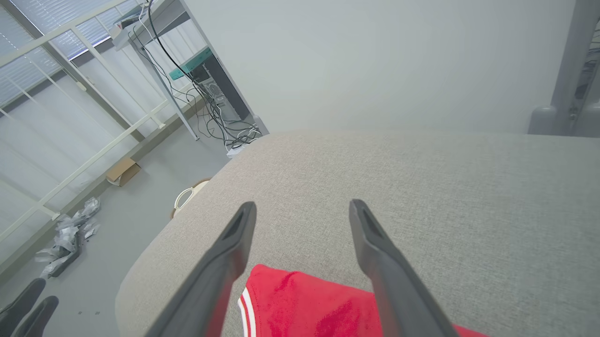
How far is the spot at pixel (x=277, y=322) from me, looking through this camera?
Approximately 0.192 m.
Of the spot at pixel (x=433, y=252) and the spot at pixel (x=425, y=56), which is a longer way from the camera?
The spot at pixel (x=425, y=56) is further away.
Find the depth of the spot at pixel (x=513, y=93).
Approximately 0.431 m.
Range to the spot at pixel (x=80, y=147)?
Estimated at 1.610 m.
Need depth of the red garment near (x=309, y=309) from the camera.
Roughly 0.184 m from the viewpoint.
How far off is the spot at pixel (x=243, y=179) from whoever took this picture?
Its depth is about 0.450 m.
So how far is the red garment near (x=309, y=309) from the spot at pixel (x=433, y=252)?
roughly 0.119 m
